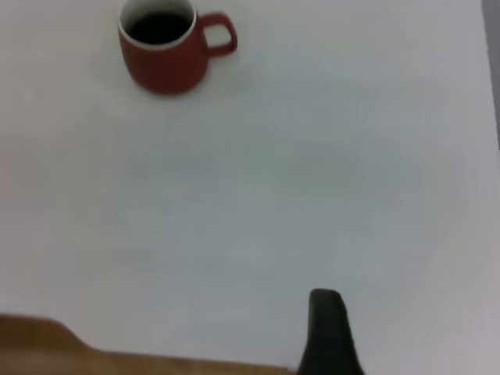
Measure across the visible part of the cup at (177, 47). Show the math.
True size ≈ 14.3 cm
Edge pixels: (120, 47), (237, 47)
Apparent size = 237 - 120 = 117 px
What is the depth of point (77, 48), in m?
0.587
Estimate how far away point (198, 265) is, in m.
0.493
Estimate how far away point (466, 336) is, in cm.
47.1
